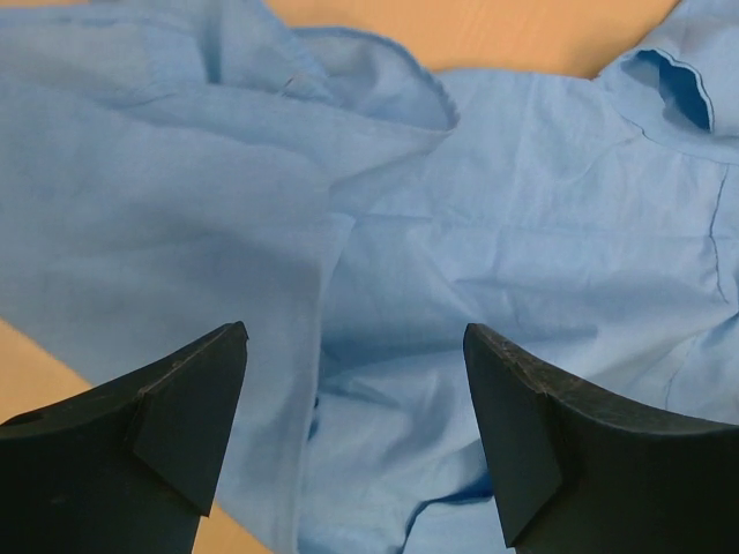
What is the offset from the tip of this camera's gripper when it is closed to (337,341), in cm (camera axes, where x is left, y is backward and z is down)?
(1.5, -11.9, 1.8)

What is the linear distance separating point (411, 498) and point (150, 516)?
0.243 metres

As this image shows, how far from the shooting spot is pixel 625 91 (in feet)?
0.964

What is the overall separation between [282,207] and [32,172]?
0.304ft

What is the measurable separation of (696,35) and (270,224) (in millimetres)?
305

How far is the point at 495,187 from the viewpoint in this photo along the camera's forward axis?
281 millimetres

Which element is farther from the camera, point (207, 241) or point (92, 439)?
point (207, 241)

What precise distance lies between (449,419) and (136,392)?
0.176 m

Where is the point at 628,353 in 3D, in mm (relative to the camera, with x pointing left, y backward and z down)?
(-167, -292, 46)

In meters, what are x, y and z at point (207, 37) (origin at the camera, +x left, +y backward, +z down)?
(0.071, -0.192, -0.105)

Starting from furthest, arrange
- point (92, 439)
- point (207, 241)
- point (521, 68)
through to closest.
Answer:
point (521, 68) > point (207, 241) > point (92, 439)

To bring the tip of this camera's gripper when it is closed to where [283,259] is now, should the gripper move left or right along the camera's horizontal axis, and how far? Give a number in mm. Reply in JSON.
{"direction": "left", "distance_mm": 32}

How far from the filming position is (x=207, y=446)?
114mm

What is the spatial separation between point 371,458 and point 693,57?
0.313 metres

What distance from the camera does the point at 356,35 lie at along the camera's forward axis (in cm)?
22.5

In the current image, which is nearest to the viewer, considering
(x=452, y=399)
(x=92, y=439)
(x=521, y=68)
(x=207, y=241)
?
(x=92, y=439)

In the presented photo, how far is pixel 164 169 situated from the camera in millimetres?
176

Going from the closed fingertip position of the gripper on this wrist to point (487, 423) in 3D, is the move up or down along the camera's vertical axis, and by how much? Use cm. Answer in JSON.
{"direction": "down", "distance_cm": 2.2}

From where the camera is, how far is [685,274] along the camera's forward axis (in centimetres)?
34.8

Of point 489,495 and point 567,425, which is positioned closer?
point 567,425

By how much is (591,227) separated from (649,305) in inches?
2.97

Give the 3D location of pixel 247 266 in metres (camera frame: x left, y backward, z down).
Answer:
(0.053, -0.192, -0.007)

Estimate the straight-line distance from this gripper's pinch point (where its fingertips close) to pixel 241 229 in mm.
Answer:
73

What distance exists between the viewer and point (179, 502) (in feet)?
0.321

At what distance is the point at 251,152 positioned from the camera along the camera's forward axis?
0.598 ft

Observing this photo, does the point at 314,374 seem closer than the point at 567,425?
No

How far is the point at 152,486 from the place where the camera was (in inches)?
3.40
